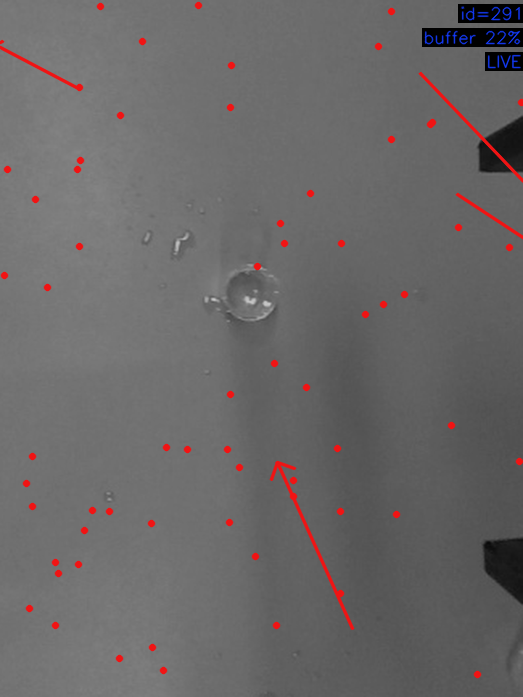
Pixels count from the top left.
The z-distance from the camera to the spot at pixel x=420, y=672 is 70.9 cm.
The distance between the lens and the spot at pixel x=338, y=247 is 63.4 cm.
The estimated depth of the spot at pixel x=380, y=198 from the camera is 63.6 cm.
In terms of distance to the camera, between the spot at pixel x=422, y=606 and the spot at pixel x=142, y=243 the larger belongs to the spot at pixel x=422, y=606.
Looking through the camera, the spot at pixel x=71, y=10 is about 56.0 cm away.
